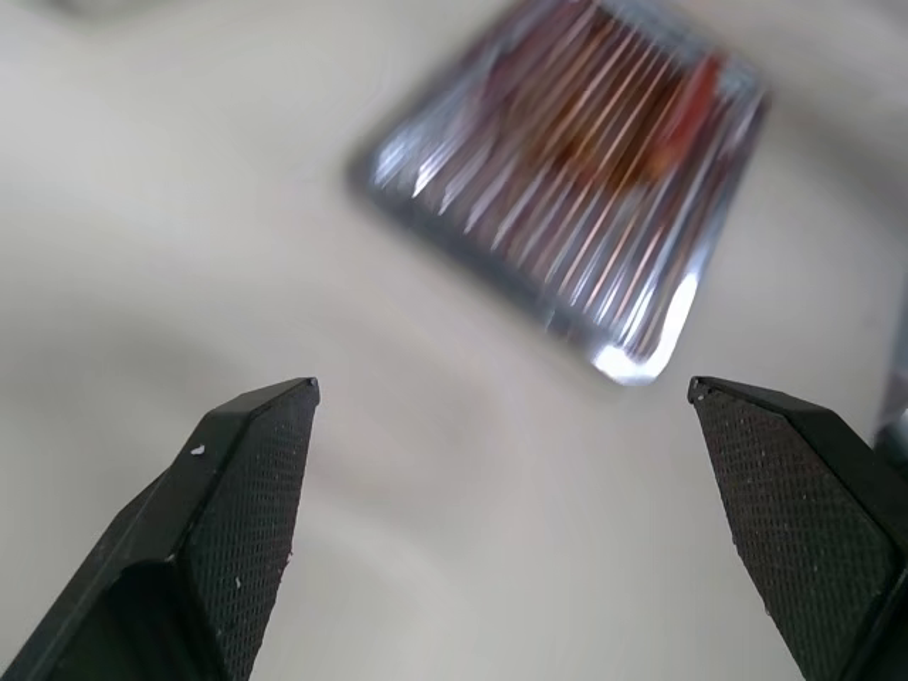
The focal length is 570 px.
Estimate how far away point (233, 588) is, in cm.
6.6
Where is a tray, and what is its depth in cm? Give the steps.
Pixel: (569, 213)
Edges: (459, 58), (713, 247)
Size in the image = √((713 − 459)² + (247 − 58)²) = 317 px
True size ≈ 14.3 cm
Depth = focal length × true size ÷ size in the image = 570 × 14.3 ÷ 317 = 25.7 cm
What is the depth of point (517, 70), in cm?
26.0
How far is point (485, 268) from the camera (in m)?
0.212
